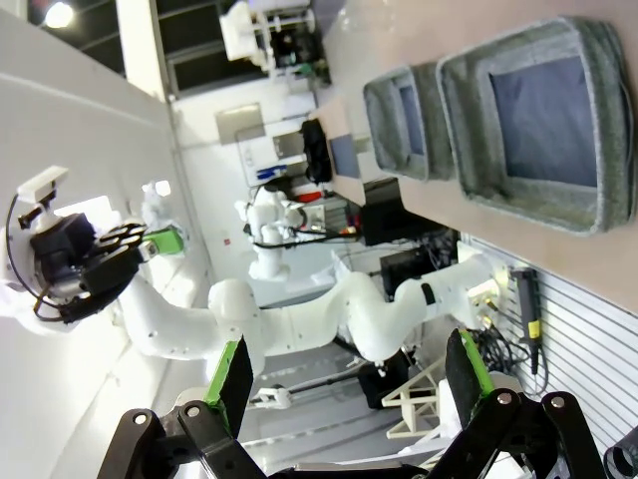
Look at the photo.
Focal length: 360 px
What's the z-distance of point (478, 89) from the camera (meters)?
0.497
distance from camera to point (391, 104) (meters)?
0.838
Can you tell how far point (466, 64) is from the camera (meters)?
0.469
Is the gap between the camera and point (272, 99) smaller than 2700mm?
no
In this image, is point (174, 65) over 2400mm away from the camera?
yes
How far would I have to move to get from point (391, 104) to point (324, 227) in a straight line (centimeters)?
147.0
